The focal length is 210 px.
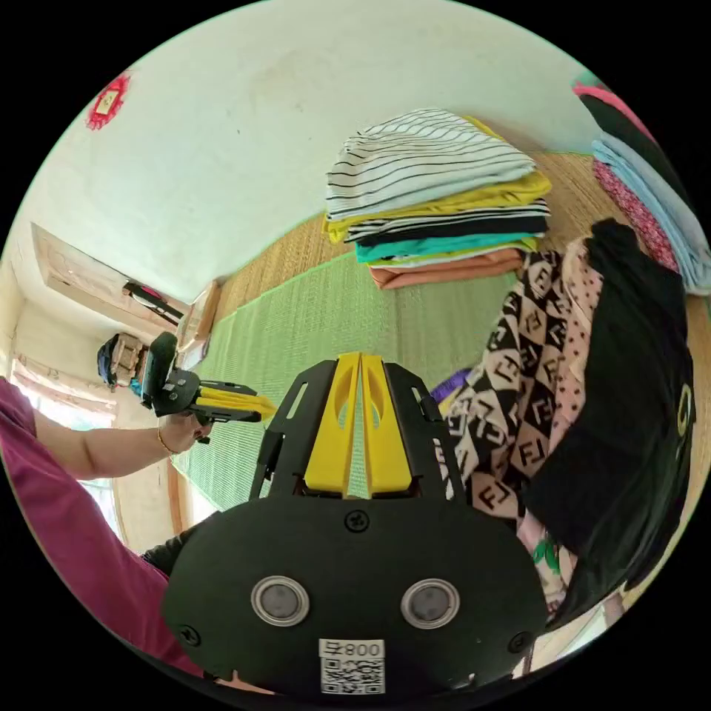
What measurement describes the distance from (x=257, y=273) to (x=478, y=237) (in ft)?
2.97

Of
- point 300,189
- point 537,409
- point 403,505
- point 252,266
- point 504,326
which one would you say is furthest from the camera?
point 252,266

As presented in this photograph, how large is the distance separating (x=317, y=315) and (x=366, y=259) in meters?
0.24

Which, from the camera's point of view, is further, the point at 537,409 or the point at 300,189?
the point at 300,189

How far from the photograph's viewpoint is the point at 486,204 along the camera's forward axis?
231 millimetres

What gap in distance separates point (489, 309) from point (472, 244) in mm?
124

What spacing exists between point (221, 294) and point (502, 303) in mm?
1371

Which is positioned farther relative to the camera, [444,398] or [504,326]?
[444,398]

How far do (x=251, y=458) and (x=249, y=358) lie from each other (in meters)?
0.34

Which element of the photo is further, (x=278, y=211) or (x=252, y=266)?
(x=252, y=266)

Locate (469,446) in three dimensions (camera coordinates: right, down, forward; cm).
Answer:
(12.8, 9.9, 20.8)

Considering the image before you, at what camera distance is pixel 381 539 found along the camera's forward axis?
0.130ft

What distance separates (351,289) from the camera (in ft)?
1.69

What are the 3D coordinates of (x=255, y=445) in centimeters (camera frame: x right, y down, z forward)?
(-31.3, 25.7, 55.1)

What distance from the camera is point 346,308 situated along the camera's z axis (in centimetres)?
50.7

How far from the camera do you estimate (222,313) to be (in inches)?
37.65

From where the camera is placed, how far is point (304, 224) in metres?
0.75

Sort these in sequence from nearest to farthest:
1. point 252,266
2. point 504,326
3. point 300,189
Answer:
point 504,326 < point 300,189 < point 252,266

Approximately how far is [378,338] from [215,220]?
947 mm

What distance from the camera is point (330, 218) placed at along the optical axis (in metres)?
0.30

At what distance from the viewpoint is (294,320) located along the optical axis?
0.61 metres

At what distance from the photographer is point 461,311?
0.36 m

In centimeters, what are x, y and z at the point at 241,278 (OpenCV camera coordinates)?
(-62.0, -43.5, 94.0)
